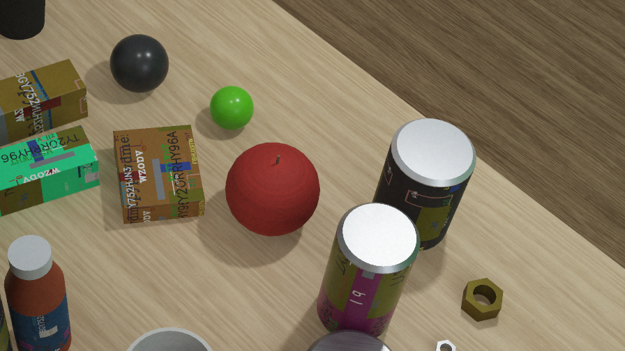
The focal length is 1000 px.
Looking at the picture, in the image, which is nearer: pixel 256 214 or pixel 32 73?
pixel 256 214

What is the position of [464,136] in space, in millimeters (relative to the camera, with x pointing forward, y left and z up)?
(865, -131, 33)

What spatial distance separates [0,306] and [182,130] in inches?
11.37

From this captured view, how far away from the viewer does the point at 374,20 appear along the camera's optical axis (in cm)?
214.4

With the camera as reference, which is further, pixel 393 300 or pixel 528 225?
pixel 528 225

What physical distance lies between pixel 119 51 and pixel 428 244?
342 mm

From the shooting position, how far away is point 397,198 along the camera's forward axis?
864 millimetres

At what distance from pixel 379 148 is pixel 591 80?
1.26m

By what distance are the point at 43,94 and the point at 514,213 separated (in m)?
0.46

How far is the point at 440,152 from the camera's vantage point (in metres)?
0.85

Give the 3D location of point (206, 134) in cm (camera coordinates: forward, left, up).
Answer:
(96.8, 10.2, 3.9)

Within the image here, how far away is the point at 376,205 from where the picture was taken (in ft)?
2.60

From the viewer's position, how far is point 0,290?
84.0cm

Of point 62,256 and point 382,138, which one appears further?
point 382,138

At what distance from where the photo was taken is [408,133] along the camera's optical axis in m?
0.86

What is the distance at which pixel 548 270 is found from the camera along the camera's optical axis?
0.93 m

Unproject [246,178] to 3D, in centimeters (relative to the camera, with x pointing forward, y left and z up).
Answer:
(85.8, 5.6, -0.3)

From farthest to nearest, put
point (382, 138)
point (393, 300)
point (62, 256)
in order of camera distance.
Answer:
point (382, 138) → point (62, 256) → point (393, 300)

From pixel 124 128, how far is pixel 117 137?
4.2cm

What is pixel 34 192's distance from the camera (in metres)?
0.88

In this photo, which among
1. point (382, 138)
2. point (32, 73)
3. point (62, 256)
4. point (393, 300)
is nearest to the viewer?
point (393, 300)

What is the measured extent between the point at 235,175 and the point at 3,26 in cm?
30.8

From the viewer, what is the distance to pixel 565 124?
2.04 metres
